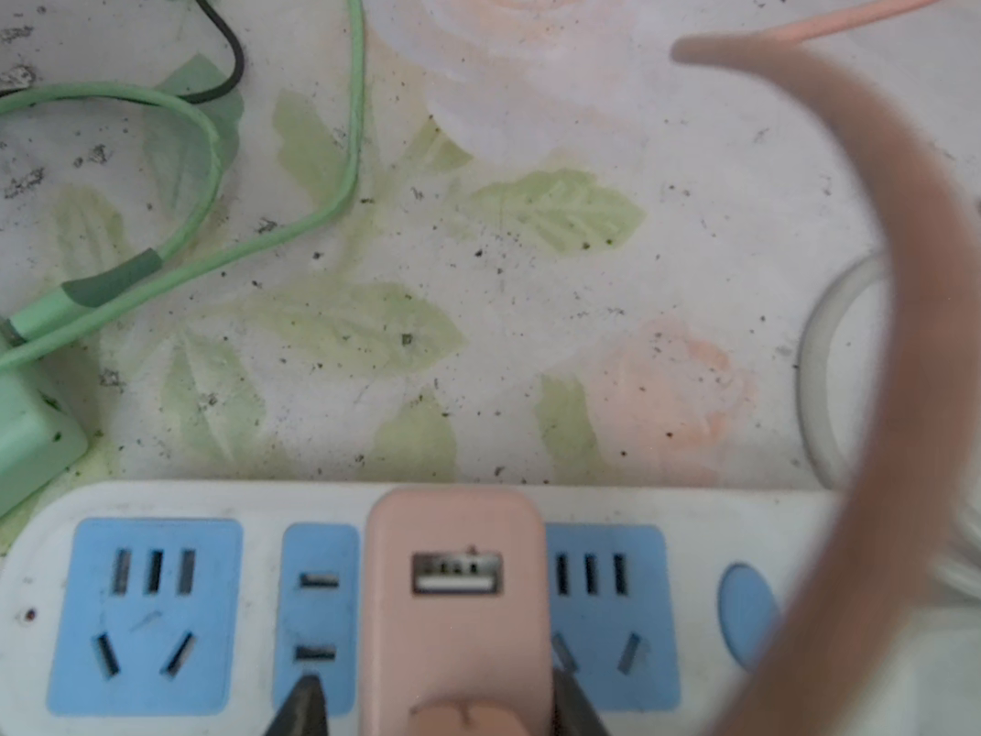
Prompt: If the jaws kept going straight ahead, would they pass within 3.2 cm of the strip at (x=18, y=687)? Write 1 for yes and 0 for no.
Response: 0

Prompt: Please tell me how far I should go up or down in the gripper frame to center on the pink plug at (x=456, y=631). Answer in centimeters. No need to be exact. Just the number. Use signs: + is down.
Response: -2

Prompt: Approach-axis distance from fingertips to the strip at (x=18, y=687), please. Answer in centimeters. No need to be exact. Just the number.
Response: 2

